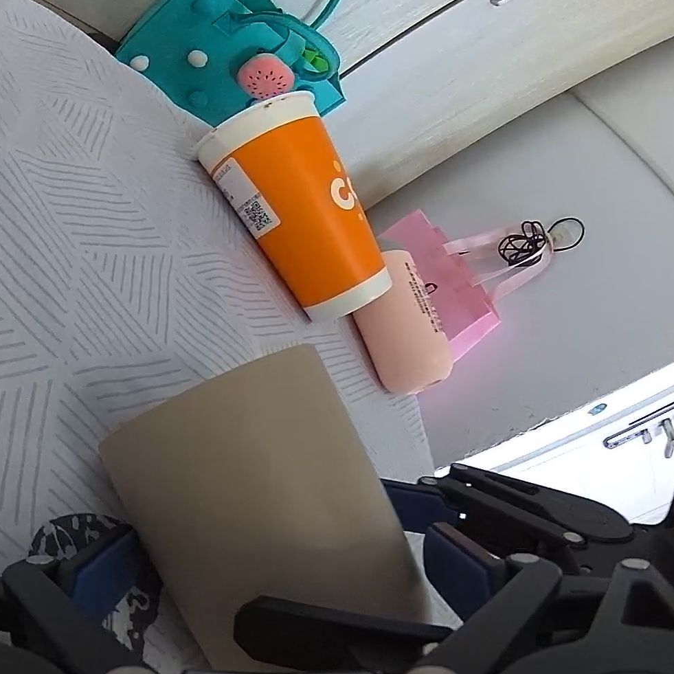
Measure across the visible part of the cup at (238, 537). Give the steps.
True size ≈ 6.6 cm
Opposite edges: (160, 574), (376, 473)
Size in the image = √((376 − 160)² + (574 − 473)²) = 238 px
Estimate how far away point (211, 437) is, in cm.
12.0
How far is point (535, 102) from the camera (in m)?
0.860
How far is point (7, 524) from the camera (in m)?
0.125
